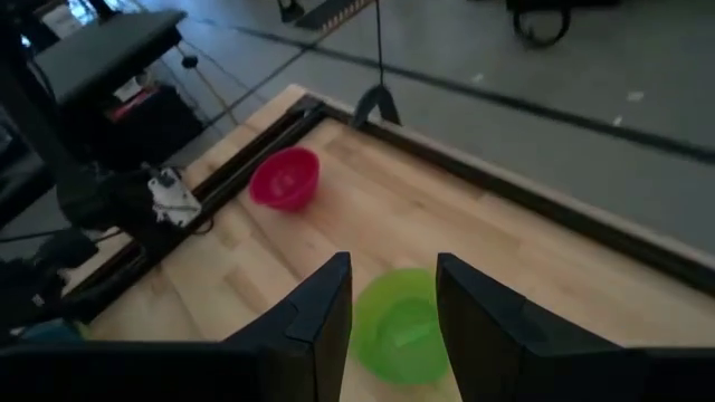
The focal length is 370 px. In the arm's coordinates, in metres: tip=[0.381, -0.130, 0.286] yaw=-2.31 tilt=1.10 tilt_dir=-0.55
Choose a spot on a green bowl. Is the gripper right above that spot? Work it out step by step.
Green bowl: at (396, 341)
Going straight down, the gripper lands: below the image
Error right in the image ≈ -0.079 m
Error up in the image ≈ 0.084 m
Image right, in the arm's axes = (cos(yaw), sin(yaw)) = (cos(-2.31), sin(-2.31)) = (-0.674, -0.739)
Image up, in the arm's axes = (-sin(yaw), cos(yaw)) = (0.739, -0.674)
Move = error right × image right + error up × image up = -0.079 × (-0.674, -0.739) + 0.084 × (0.739, -0.674) = (0.115, 0.002) m
Goal = tip + move = (0.381, -0.130) + (0.115, 0.002) = (0.496, -0.128) m
Distance to move = √(0.115² + 0.002²) = 0.115 m
Lined up (within 0.02 m)? 0.115 ≥ 0.02, so no
